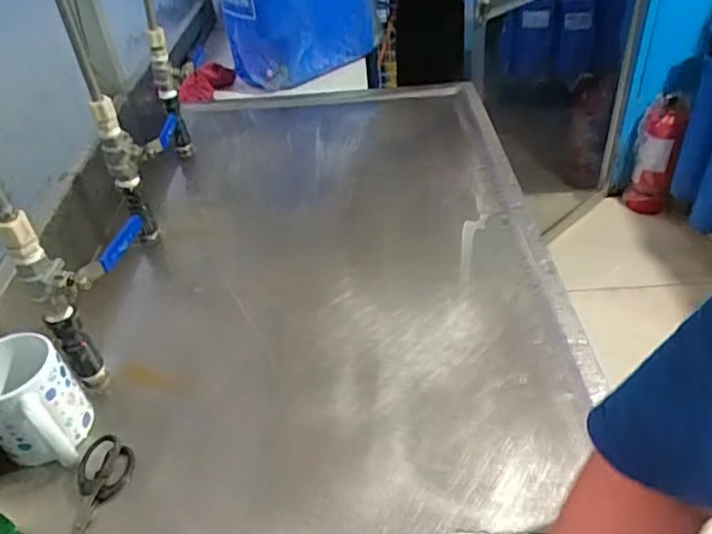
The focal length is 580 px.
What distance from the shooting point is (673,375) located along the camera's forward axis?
28.1 centimetres

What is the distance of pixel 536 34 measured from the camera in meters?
2.636

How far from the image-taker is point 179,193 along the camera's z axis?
1.032m

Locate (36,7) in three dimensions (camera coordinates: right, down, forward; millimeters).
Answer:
(-397, -324, 754)

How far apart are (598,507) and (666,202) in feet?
6.865

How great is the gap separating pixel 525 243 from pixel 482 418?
0.282 m

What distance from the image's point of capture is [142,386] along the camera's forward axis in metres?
0.643

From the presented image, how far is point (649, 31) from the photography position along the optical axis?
192.5 cm

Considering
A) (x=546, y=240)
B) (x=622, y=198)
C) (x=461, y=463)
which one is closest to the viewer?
(x=461, y=463)

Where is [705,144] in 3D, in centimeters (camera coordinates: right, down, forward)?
(113.9, -40.1, 184.1)

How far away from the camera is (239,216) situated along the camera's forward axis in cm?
111.3

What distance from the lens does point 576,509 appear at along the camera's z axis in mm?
398

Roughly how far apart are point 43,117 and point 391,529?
72.8 centimetres

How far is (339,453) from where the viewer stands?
1.830 ft

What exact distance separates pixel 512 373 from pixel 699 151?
1656mm

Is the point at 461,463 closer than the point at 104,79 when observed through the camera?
Yes

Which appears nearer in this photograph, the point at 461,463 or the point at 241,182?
the point at 461,463

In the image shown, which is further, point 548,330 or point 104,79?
point 104,79

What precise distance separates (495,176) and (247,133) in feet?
2.023

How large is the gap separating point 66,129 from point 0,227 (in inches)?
16.29

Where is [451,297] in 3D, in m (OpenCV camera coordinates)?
(0.117, 0.037, 0.705)

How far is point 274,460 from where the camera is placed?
0.553 metres

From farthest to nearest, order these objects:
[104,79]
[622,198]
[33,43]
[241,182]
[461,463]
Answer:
[622,198] → [241,182] → [104,79] → [33,43] → [461,463]
